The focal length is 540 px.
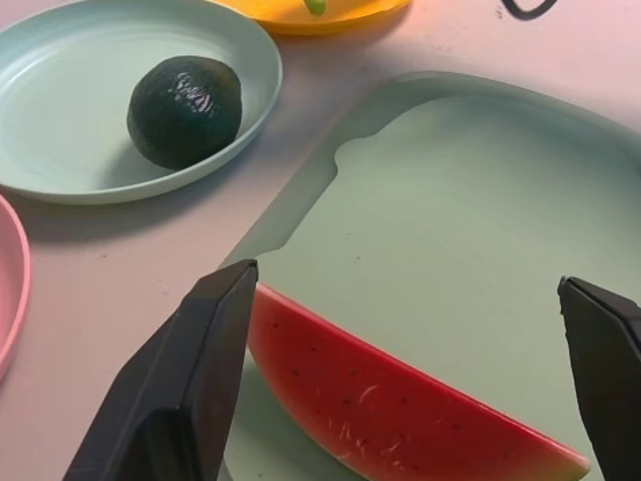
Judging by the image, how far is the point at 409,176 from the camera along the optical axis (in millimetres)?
304

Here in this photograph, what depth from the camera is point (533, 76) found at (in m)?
0.354

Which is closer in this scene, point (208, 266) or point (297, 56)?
point (208, 266)

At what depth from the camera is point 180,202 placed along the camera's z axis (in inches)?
11.31

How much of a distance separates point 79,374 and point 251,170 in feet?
0.445

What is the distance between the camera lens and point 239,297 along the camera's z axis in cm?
11.5

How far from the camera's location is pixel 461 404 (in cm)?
14.6

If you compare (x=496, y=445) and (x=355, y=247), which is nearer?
(x=496, y=445)

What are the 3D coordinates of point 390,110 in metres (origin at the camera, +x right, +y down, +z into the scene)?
(0.045, -0.082, 0.337)

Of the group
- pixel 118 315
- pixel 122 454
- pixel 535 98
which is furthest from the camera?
pixel 535 98

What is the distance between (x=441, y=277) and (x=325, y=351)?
0.114 metres

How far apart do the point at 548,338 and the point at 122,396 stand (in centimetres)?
20.5

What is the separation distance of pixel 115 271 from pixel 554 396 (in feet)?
0.674

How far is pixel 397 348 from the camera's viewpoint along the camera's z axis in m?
0.231

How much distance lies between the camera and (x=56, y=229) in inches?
10.91

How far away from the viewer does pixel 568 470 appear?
5.27 inches

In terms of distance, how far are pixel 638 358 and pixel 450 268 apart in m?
0.181

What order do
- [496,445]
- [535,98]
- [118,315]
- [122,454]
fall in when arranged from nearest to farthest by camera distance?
[122,454], [496,445], [118,315], [535,98]

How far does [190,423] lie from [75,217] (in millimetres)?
229

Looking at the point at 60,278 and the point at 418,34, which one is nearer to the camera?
the point at 60,278

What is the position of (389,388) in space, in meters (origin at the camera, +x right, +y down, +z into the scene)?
(0.021, 0.044, 0.158)

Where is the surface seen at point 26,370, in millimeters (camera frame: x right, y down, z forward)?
(-120, 54, 227)

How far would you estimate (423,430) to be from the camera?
156 millimetres
